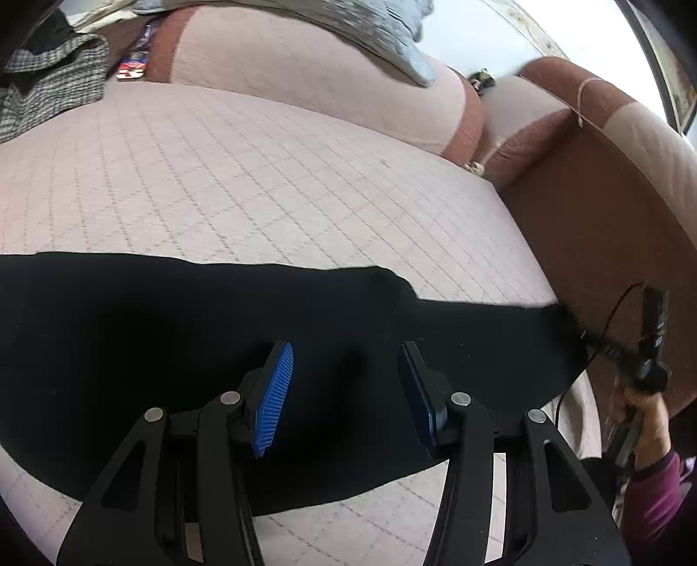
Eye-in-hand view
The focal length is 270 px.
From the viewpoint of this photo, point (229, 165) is 235mm away.
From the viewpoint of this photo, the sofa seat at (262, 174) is 246mm away.
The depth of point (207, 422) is 63mm.
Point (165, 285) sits 131mm from the camera.
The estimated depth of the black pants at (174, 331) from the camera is 122mm.
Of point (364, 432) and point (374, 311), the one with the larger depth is point (374, 311).
